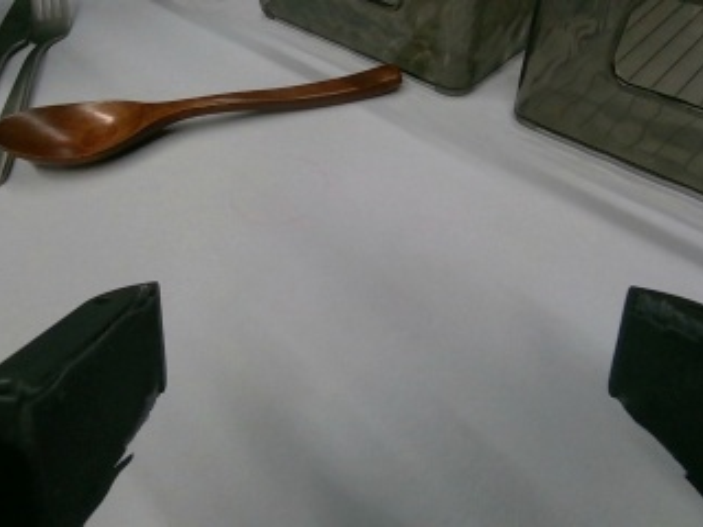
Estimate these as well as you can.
Q1. Given 20 centimeters, is the spot at pixel (141,29) nearer the camera than that?
A1. No

Q2. how about the spot at pixel (517,372), is it farther than 20 centimeters from the camera
A2. No

Q3. Depth reading at the spot at pixel (519,148), in cm? Tell me briefly.
A3. Looking through the camera, the spot at pixel (519,148) is about 19.5 centimeters away.

Q4. distance camera the spot at pixel (23,207)
(in cm) Tell me briefly.
A4. The spot at pixel (23,207) appears at a camera distance of 19.7 centimeters.

Q5. How far into the scene is the spot at pixel (442,150), counting from the camera, in cm? Tell me briefly.
A5. Seen from the camera, the spot at pixel (442,150) lies at a depth of 19.8 centimeters.

Q6. What's the range from the camera to the spot at pixel (341,253), in cm? Tell me briefly.
A6. The spot at pixel (341,253) sits 16.8 centimeters from the camera.

Q7. Depth to the spot at pixel (565,38), please. (in cm) Tell me briefly.
A7. The distance from the camera to the spot at pixel (565,38) is 17.4 centimeters.

